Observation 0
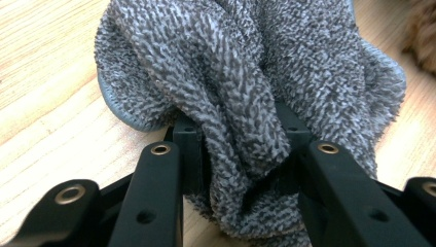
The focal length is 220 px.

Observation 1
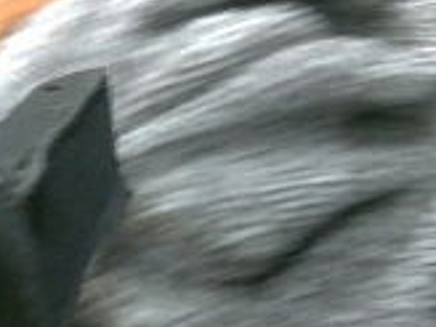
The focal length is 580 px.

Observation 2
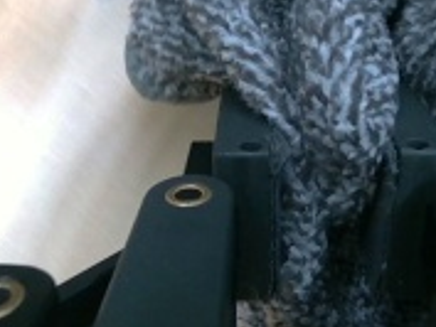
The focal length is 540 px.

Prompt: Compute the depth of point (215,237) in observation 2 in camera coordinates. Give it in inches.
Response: 2.8

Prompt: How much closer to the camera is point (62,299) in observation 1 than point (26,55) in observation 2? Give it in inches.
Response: 4.3

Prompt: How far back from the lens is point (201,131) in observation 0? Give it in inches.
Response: 3.3

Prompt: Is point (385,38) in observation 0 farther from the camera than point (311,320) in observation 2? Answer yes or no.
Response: Yes.

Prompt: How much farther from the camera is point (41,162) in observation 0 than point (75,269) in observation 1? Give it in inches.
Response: 1.2

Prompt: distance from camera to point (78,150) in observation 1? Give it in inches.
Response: 3.5

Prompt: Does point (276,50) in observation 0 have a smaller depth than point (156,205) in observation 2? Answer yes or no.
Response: No.

